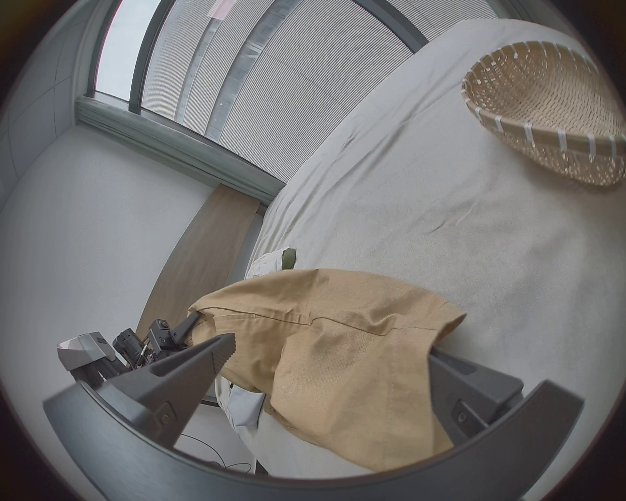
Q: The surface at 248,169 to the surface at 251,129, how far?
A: about 29.7 centimetres
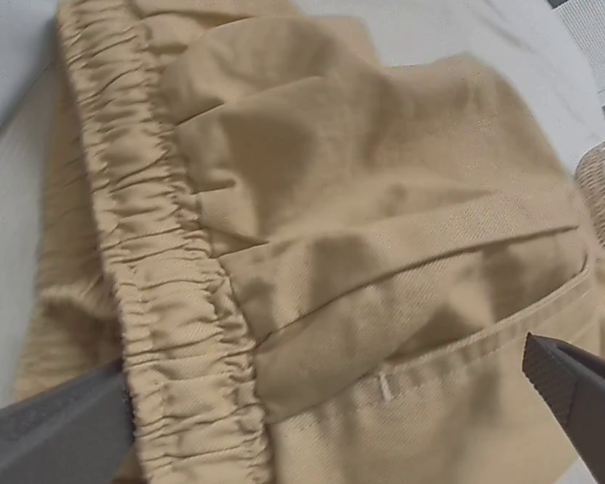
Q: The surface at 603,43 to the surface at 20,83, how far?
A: about 176.1 centimetres
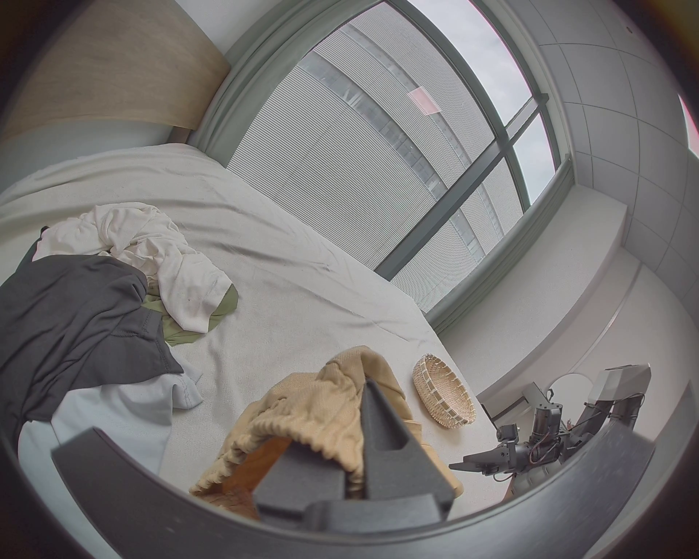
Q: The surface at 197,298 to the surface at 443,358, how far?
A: about 114.4 centimetres
